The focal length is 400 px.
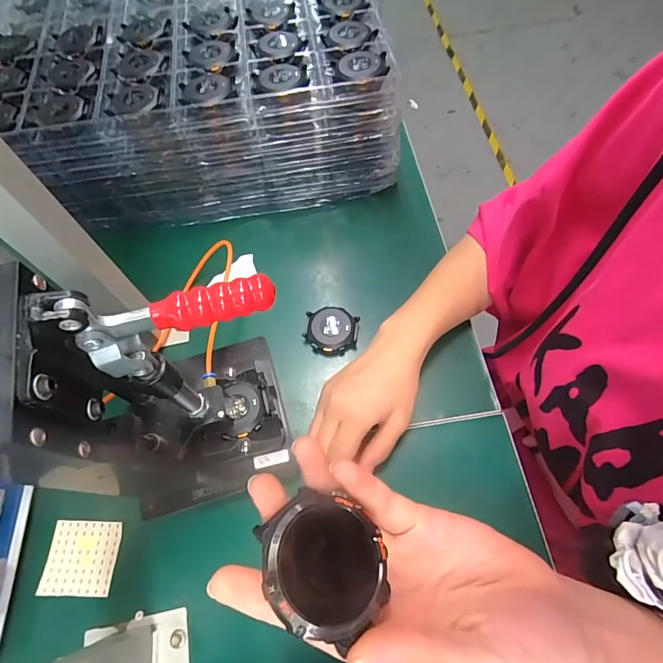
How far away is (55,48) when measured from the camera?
43.2 cm

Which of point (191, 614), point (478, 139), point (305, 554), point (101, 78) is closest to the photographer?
point (305, 554)

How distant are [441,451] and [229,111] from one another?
1.216ft

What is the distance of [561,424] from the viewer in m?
0.320

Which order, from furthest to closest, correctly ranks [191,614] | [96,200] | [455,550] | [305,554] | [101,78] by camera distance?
[96,200], [101,78], [191,614], [455,550], [305,554]

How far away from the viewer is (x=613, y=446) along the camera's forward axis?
273 millimetres

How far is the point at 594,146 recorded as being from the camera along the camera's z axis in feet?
0.911

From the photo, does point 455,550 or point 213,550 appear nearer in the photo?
point 455,550

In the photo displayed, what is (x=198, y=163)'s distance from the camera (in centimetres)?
42.3

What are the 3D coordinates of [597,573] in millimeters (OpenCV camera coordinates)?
(167, 152, 253)

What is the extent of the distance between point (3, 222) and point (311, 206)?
0.316 m

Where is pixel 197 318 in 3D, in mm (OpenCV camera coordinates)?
(-67, -7, 202)

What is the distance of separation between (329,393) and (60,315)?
0.213 meters

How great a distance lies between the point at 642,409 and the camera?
0.251 metres

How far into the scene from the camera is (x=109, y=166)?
412 mm

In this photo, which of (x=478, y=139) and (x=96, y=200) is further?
(x=478, y=139)

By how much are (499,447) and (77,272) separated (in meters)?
0.373

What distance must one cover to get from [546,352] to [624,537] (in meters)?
0.133

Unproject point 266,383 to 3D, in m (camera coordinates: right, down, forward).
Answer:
(-0.060, 0.048, 0.374)

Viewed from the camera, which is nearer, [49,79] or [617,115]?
[617,115]

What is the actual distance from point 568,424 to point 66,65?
0.584m

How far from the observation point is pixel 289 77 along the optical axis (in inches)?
15.25

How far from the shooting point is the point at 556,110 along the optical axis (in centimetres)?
159.7
